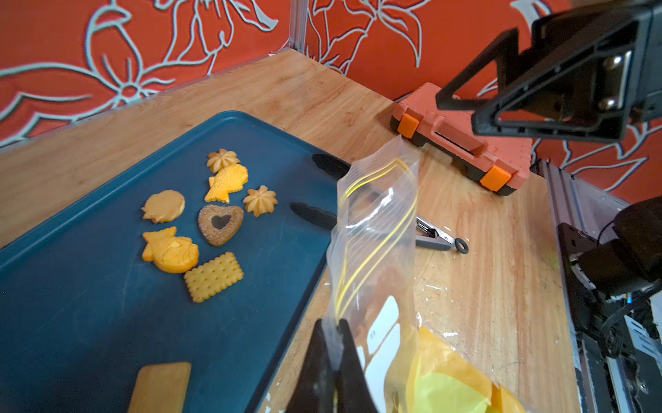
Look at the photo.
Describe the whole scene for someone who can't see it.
A wooden table holds a dark blue tray with small cookies in shapes such as fish, a heart, flowers and a rectangle. A clear plastic bag with yellow lines is at the gripper in front, with black-tipped tongs behind it and a reddish case with orange latches further back. Black robotic equipment is on the right, and the wall behind is red with white floral line designs.

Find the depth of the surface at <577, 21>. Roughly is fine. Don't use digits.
eighteen centimetres

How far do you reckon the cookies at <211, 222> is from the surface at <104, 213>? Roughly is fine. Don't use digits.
eleven centimetres

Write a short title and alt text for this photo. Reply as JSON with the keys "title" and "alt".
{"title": "Cookies on a Blue Tray", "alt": "Small cookies in various shapes on a dark blue tray on a wooden table, with a clear plastic bag and tongs beside them and a red wall with white floral designs behind."}

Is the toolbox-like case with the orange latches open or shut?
Shut

